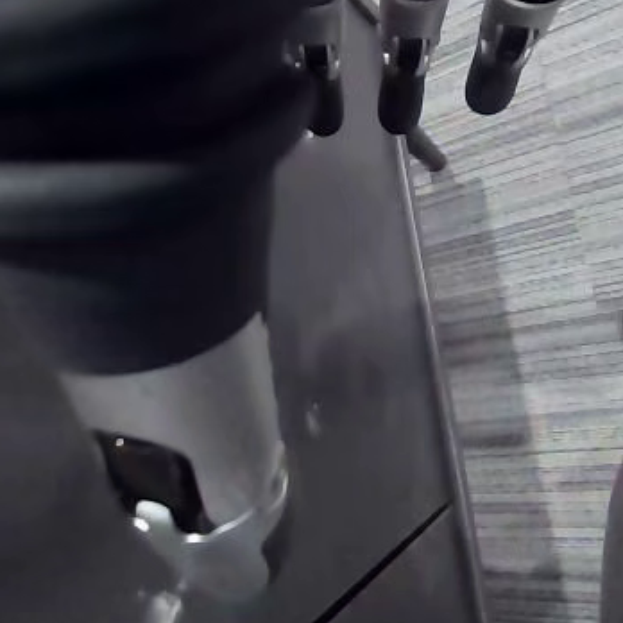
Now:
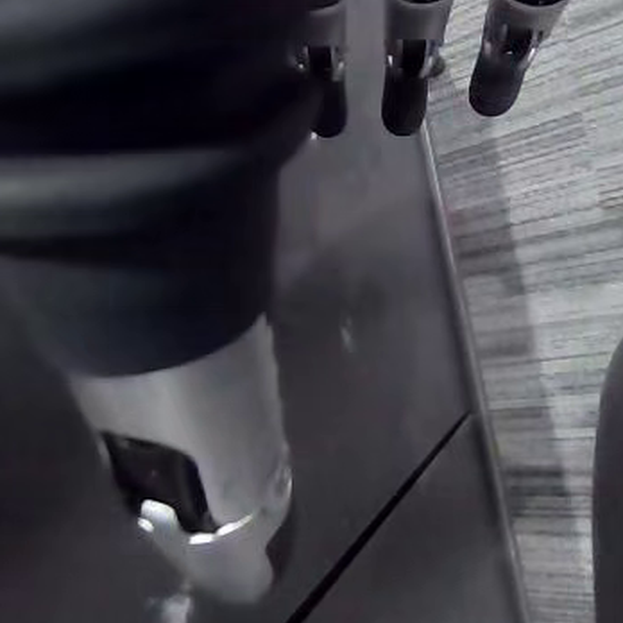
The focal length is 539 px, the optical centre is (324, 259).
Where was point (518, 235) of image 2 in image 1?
[514, 323]
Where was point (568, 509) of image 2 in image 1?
[566, 617]
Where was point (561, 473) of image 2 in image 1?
[559, 576]
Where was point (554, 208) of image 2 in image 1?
[549, 299]
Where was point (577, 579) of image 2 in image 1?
out of view
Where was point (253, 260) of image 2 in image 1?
on the gripper
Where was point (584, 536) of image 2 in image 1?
out of view
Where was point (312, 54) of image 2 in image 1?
on the gripper
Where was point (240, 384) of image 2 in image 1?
on the gripper
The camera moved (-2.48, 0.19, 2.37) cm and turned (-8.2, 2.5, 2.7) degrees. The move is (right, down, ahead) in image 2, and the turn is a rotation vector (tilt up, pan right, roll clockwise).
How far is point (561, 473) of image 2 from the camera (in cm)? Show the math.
In image 1: (559, 576)
Lens distortion: small
Without the rotation = (559, 576) rotated by (8.2, -2.5, -2.7) degrees = (529, 466)
Parallax in x = 529 − 561 = -32 px
Pixels from centre = 529 − 324 = 205 px
Depth = (focal length × move right − pixels from centre × move ahead) / parallax = (539 × (-2.48) − 205 × 2.37) / (-32) = (-1336.72 − 485.85) / (-32) = -1822.57 / (-32) = 57.0 cm
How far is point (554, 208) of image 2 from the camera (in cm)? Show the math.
In image 1: (549, 299)
Lens distortion: small
Without the rotation = (549, 299) rotated by (8.2, -2.5, -2.7) degrees = (522, 212)
Parallax in x = 522 − 554 = -32 px
Pixels from centre = 522 − 324 = 198 px
Depth = (focal length × move right − pixels from centre × move ahead) / parallax = (539 × (-2.48) − 198 × 2.37) / (-32) = (-1336.72 − 469.26) / (-32) = -1805.98 / (-32) = 56.4 cm
